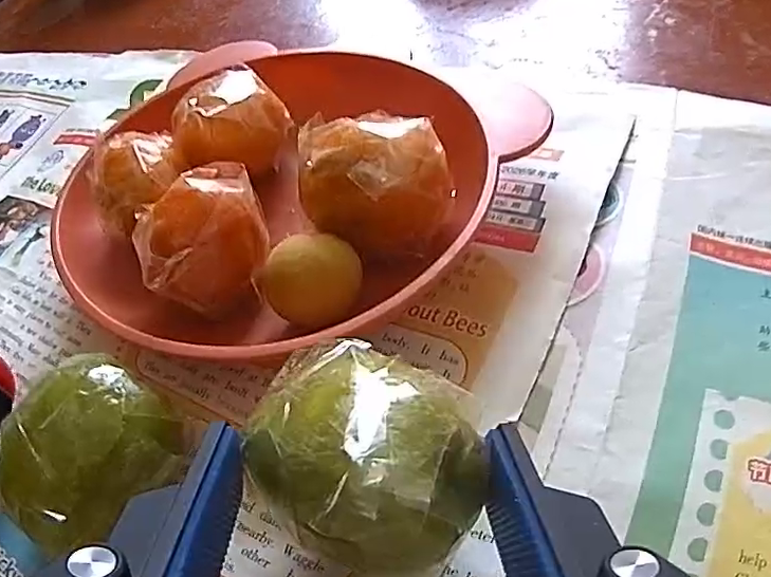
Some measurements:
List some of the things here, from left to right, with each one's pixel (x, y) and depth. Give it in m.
1. orange plastic bowl: [98, 268], 0.206 m
2. orange wrapped in plastic: [131, 170], 0.199 m
3. orange wrapped in plastic: [201, 247], 0.174 m
4. orange wrapped in plastic: [231, 114], 0.207 m
5. orange wrapped in plastic: [381, 183], 0.165 m

